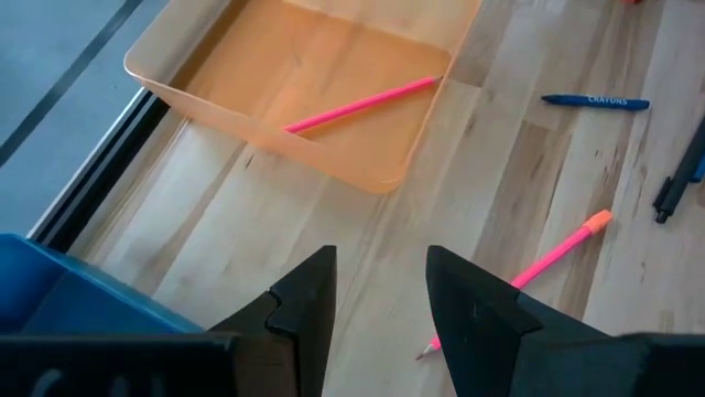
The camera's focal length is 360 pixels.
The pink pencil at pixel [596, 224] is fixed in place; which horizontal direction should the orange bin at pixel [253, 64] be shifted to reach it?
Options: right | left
right

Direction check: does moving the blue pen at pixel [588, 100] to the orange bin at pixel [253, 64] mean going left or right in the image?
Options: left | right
left

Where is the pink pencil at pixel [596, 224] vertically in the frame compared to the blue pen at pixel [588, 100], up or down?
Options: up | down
down

